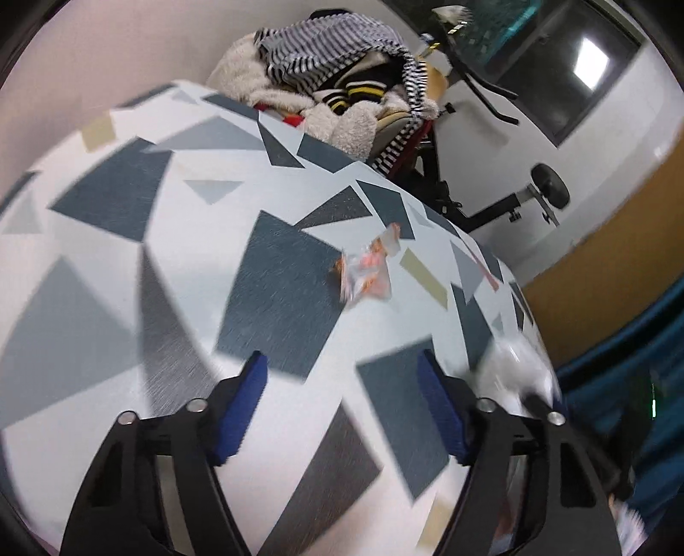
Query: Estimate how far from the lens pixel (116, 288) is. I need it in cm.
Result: 12.5 cm
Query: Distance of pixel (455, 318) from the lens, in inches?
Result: 12.5 in
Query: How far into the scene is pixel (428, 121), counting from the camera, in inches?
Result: 28.4 in
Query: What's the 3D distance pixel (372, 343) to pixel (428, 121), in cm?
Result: 82.2 cm
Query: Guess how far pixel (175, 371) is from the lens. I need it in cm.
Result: 12.4 cm
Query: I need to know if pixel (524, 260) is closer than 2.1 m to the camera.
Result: yes
